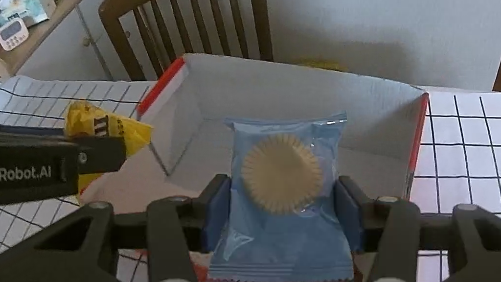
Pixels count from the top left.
Length of the straight line joining the cluttered side shelf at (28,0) and the round cake at (284,191) in cm? A rough figure will do. Answer in a sentence.
The Euclidean distance from the cluttered side shelf to the round cake measures 91 cm.

How wide is the round cake from the gripper's point of view in cm? A rough figure will do. Tell me briefly.
The round cake measures 3 cm across.

